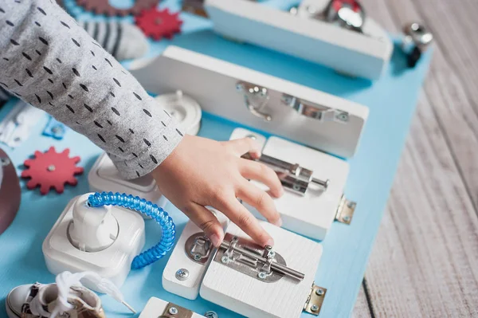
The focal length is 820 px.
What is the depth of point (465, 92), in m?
0.852
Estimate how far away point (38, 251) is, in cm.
64.0
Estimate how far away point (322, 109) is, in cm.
69.7
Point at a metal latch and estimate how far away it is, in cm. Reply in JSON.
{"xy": [254, 260], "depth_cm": 62.8}
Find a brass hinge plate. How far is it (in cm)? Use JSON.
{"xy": [345, 210], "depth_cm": 69.7}
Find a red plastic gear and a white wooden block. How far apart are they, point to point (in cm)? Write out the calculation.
Red plastic gear: pixel (52, 170), depth ≈ 68.8 cm
White wooden block: pixel (233, 107), depth ≈ 73.4 cm
Gap in the image plane ≈ 16.3 cm
Depth gap = 73.4 - 68.8 = 4.6 cm
Total distance = √(gap in the image plane² + depth gap²) = √(16.3² + 4.6²) = 16.9 cm
